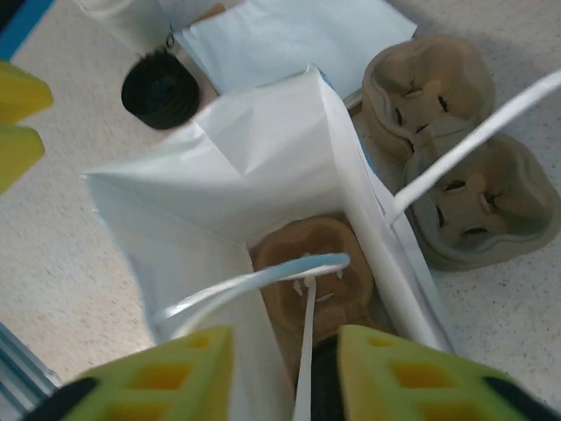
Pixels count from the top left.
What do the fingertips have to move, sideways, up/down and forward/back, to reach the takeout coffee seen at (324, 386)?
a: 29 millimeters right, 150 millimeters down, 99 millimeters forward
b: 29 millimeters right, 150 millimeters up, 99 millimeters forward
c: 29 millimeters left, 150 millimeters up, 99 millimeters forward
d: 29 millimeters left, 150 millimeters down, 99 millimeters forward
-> a
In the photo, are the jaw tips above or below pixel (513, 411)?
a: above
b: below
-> a
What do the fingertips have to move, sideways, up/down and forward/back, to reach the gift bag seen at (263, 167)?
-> 12 millimeters left, 10 millimeters up, 117 millimeters forward.
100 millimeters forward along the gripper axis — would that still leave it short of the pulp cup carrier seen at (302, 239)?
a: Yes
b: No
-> a
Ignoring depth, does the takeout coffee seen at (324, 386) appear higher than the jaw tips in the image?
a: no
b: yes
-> a
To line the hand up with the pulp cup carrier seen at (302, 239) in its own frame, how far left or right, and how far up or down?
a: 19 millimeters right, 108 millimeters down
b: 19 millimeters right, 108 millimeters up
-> a
